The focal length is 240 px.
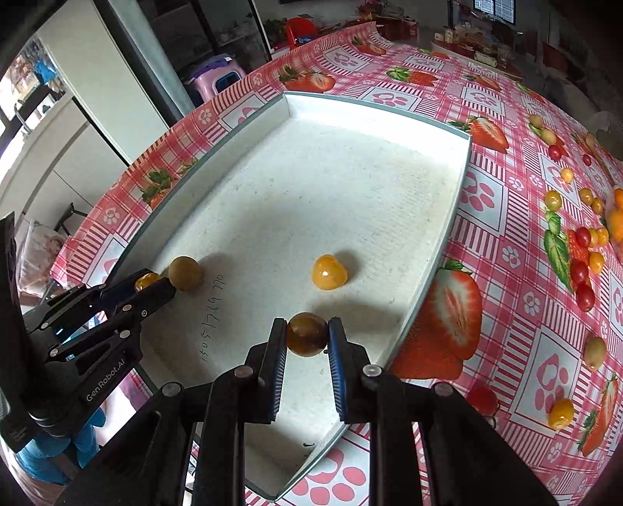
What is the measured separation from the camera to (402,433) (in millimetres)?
47

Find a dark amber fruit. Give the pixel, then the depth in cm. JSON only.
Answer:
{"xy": [307, 335], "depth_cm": 11.1}

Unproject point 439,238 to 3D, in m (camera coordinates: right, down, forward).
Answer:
(0.094, -0.019, 0.148)

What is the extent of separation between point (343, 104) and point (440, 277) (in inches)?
7.58

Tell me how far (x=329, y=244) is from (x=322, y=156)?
96 millimetres

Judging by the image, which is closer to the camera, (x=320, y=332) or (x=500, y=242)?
(x=320, y=332)

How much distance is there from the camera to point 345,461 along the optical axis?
0.106 meters

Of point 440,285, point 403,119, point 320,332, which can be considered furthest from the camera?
point 403,119

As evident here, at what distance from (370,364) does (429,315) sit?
0.257ft

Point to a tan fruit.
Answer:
(595,352)

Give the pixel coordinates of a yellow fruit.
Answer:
(561,415)

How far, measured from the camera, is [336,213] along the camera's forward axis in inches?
6.86

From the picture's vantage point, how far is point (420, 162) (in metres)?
0.183

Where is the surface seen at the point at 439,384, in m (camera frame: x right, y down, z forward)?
(0.045, 0.040, 0.064)

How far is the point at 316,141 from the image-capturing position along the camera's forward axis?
8.52 inches

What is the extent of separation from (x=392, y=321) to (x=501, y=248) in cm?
11.1

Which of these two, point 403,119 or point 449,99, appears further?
point 449,99

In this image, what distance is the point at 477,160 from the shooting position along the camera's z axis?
0.176m

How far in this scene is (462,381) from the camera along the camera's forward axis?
112 mm

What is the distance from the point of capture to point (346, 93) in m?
0.267

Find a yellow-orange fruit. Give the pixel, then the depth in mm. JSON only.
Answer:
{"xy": [329, 273], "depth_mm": 136}
